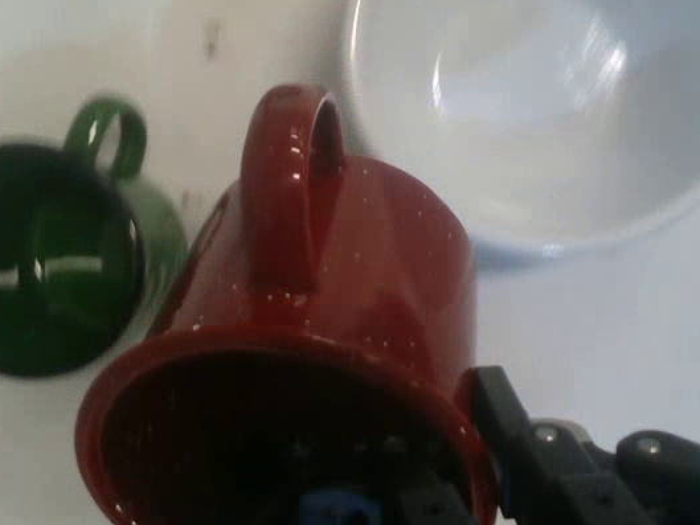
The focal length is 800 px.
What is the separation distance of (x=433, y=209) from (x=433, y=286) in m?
0.032

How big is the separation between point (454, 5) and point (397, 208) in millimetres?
182

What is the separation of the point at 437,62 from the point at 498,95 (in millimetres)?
29

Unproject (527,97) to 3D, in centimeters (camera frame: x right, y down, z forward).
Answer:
(7.4, -6.9, 34.0)

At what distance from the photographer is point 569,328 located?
34.9 centimetres

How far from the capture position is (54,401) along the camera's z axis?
14.73 inches

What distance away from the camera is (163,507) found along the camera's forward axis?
0.180 metres

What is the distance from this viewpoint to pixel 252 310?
13.6cm

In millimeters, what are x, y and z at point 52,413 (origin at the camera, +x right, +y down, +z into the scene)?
(-141, 72, 375)

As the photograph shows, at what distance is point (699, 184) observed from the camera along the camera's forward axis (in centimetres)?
28.8

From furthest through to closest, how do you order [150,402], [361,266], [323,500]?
[150,402] > [361,266] > [323,500]

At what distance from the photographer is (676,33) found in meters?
0.323

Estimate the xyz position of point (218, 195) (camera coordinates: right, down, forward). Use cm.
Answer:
(-5.9, -3.0, 35.9)

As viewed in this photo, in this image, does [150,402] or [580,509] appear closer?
[580,509]

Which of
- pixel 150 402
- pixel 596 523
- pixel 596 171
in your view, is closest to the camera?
pixel 596 523

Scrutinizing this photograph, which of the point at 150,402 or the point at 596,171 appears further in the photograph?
the point at 596,171

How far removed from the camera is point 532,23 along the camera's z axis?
1.107ft

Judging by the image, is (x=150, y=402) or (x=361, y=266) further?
(x=150, y=402)

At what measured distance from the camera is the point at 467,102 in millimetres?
342

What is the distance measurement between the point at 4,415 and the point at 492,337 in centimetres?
23.1

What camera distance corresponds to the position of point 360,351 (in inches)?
5.26

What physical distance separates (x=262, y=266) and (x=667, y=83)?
0.243m

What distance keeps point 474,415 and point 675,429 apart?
0.732 ft
